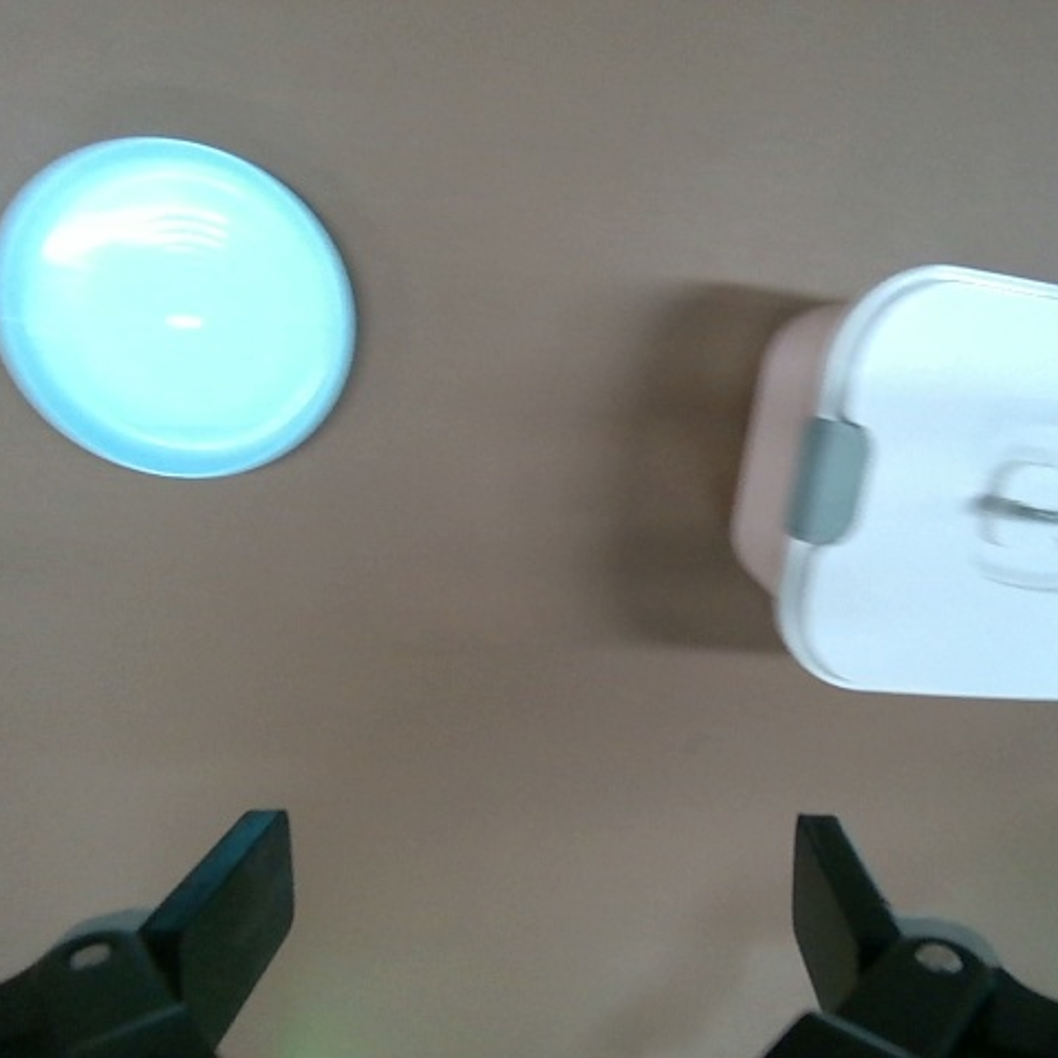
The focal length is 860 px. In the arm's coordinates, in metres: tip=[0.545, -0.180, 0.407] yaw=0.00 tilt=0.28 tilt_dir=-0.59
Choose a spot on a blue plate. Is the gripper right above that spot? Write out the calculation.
Blue plate: pixel (170, 296)
Spot straight below the gripper: (429, 488)
Error right in the image ≈ -0.139 m
Error up in the image ≈ 0.122 m
Image right, in the arm's axes = (cos(yaw), sin(yaw)) = (cos(0.00), sin(0.00)) = (1.000, 0.000)
Image up, in the arm's axes = (-sin(yaw), cos(yaw)) = (0.000, 1.000)
Move = error right × image right + error up × image up = -0.139 × (1.000, 0.000) + 0.122 × (0.000, 1.000) = (-0.139, 0.122) m
New position = tip + move = (0.545, -0.180) + (-0.139, 0.122) = (0.406, -0.058) m
Distance to move = √((-0.139)² + 0.122²) = 0.185 m
Lined up (within 0.02 m)? 0.185 ≥ 0.02, so no
